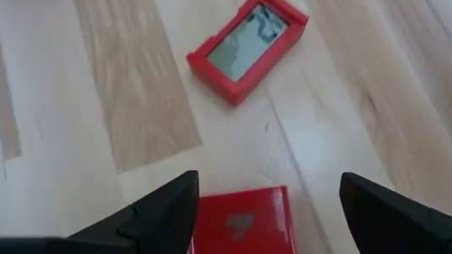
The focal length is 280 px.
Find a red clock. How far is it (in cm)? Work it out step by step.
Location: (237, 56)
Opposite edges: (208, 85), (284, 1)
Size in the image = sqrt((284 - 208)^2 + (85 - 1)^2) = 113 px
Actual size: about 6.4 cm
Depth = focal length * actual size / size in the image = 280 * 6.4 / 113 = 15.9 cm
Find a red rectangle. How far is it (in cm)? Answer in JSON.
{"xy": [243, 253], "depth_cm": 12.4}
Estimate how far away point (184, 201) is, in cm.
8.8
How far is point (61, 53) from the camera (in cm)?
15.8
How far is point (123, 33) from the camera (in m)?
0.16
